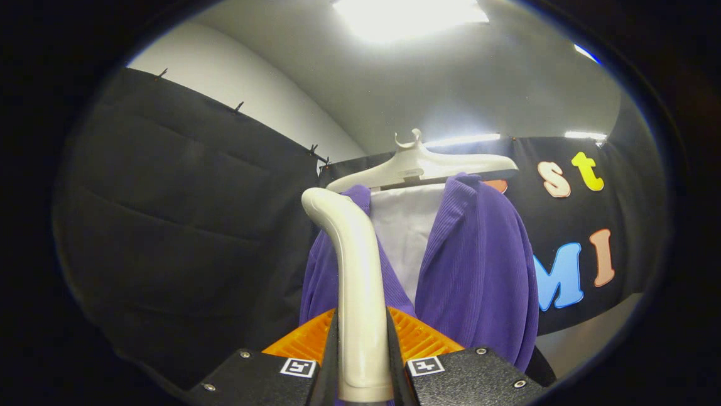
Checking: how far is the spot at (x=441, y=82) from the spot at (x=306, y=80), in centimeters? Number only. 153
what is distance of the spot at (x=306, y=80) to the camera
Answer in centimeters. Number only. 193
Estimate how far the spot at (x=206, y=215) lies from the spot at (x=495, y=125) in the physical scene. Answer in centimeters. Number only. 334
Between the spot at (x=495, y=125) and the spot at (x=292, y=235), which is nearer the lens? spot at (x=292, y=235)
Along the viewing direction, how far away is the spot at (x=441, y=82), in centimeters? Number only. 183
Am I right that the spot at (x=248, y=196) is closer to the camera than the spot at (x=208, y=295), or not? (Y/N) N
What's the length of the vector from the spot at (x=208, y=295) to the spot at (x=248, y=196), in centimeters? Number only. 50
